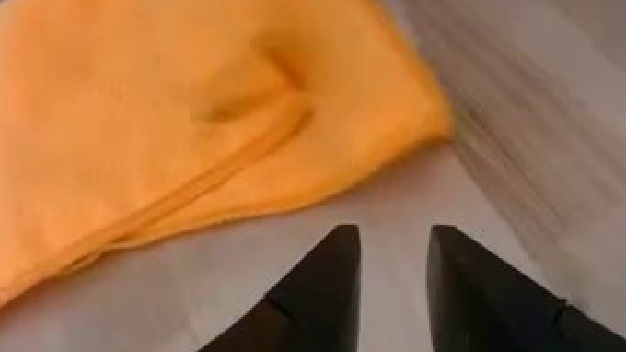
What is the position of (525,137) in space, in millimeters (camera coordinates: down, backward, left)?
(-11, -163, -59)

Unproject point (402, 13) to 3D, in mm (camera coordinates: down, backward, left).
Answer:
(-55, -199, -30)

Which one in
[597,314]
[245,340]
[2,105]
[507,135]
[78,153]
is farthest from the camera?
[2,105]

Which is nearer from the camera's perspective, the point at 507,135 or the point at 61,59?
the point at 507,135

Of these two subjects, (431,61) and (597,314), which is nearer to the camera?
(597,314)

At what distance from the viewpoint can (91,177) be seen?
223mm

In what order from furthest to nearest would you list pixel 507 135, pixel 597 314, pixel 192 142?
pixel 192 142, pixel 507 135, pixel 597 314

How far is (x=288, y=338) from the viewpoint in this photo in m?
0.065

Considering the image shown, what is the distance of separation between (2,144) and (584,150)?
22.9 cm

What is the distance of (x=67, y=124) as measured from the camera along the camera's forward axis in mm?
238

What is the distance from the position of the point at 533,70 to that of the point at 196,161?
10.8cm

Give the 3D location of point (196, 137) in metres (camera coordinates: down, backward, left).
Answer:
(-0.013, -0.198, 0.038)

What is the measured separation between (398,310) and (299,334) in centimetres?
10.2

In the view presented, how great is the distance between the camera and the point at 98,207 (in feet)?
0.713

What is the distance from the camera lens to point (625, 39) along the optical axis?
0.523ft

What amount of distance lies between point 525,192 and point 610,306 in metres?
0.035

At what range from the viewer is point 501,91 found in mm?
172

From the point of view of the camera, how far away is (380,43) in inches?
6.47

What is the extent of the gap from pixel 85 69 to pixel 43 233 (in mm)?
67

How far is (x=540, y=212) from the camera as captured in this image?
0.505 ft

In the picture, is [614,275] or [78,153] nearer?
[614,275]

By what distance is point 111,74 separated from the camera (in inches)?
9.21

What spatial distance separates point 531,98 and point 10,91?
0.722ft
